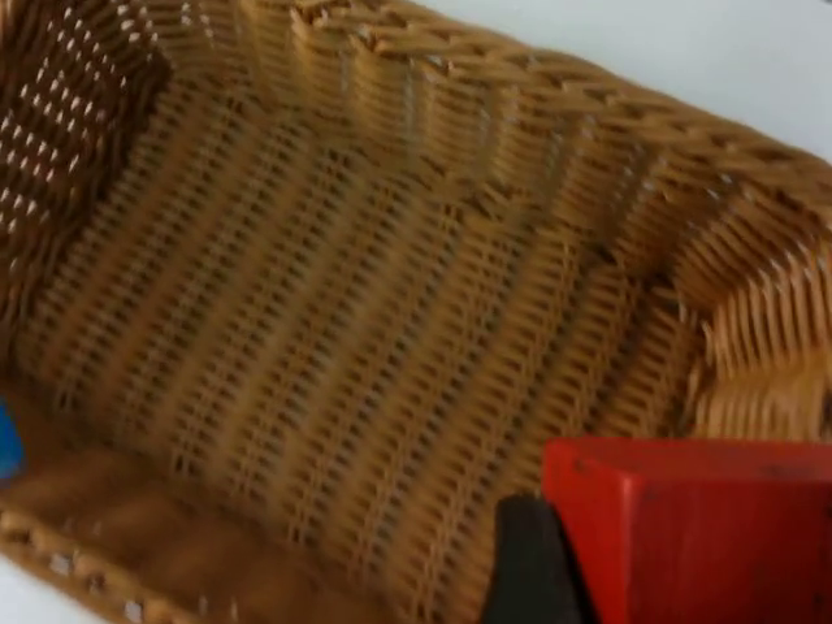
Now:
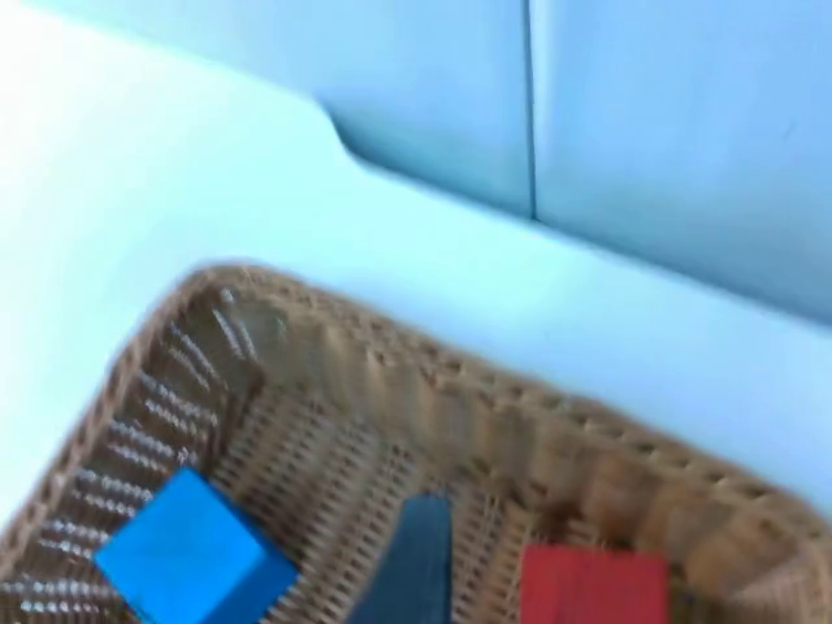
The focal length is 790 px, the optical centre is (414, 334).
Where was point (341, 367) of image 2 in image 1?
[259, 41]
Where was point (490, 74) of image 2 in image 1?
out of view
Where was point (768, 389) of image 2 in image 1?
[786, 70]
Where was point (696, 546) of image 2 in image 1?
[689, 242]
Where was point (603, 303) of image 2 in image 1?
out of view
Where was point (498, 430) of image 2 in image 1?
[455, 107]
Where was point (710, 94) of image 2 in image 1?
out of view
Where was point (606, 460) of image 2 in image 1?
[587, 132]
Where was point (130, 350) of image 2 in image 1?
out of view
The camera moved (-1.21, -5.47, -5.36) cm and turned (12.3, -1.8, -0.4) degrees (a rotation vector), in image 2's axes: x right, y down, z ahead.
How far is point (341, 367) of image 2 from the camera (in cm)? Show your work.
Match in image 1: (259, 41)
Lens distortion: small
Corrected for the turn = (259, 41) rotated by (-12.3, 1.8, 0.4) degrees = (294, 222)
Parallax in y = 222 - 367 = -145 px
Pixels from centre = 222 - 334 = -112 px
Depth = (focal length × move down - pixels from centre × move ahead) / parallax = (790 × (-5.47) - (-112) × (-5.36)) / (-145) = (-4321.3 - 600.32) / (-145) = -4921.62 / (-145) = 33.9 cm
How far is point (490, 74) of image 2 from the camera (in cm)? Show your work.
Match in image 1: out of view, so can't triangulate
Depth by eye ≈ 36.1 cm
